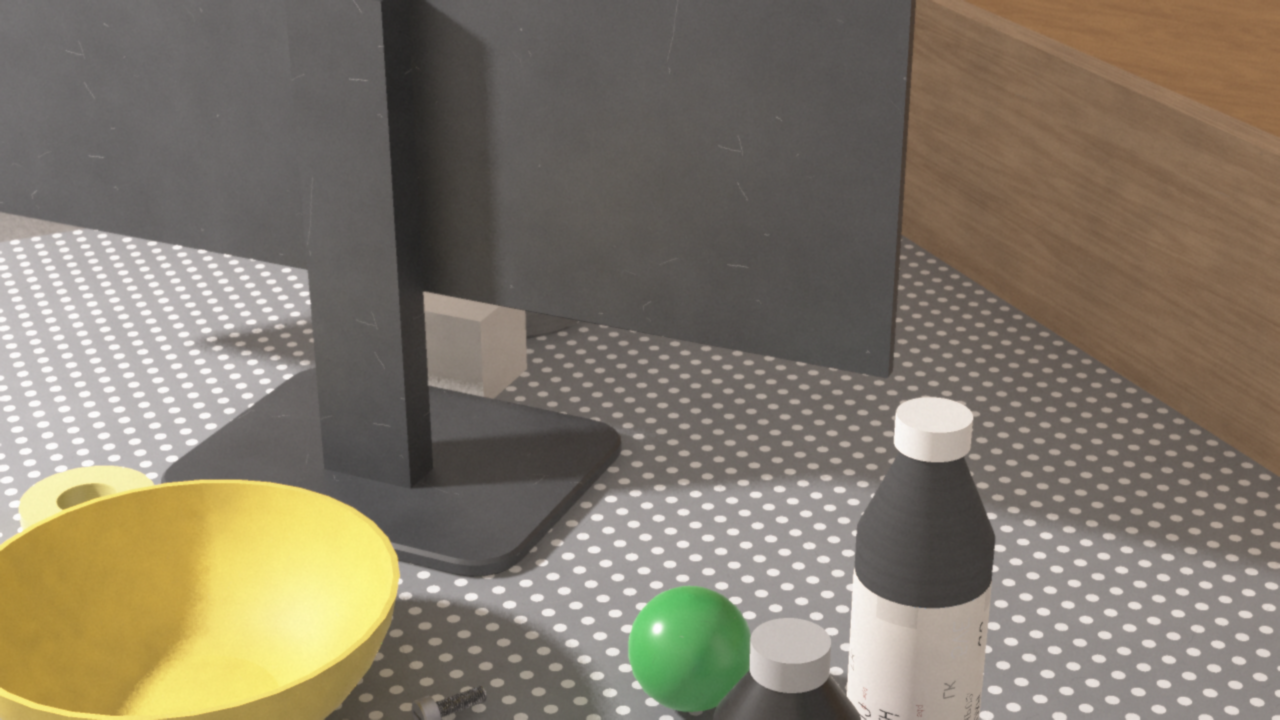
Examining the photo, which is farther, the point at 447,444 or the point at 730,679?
the point at 447,444

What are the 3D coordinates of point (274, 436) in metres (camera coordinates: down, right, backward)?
(0.044, -0.209, -1.100)

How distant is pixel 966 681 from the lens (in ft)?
2.583

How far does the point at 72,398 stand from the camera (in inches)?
45.88

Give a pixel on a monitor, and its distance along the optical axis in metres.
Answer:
(482, 197), 0.982 metres

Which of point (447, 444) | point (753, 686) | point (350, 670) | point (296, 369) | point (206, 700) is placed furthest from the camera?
point (296, 369)

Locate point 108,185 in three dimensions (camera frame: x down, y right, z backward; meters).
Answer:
(-0.098, -0.299, -1.082)

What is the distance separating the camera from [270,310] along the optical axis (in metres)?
1.281

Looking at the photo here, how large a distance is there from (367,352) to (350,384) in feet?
0.081

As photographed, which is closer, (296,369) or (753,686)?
(753,686)

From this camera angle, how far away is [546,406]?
1.155 m

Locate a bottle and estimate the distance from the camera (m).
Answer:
[922, 576], 0.759 m

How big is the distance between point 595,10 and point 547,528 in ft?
0.910

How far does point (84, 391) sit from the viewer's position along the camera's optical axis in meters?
1.174

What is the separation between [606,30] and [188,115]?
0.261 m

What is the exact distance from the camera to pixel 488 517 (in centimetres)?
101.8

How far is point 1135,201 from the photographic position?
114.7cm

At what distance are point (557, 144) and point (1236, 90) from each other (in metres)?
3.088

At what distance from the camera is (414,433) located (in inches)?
40.88
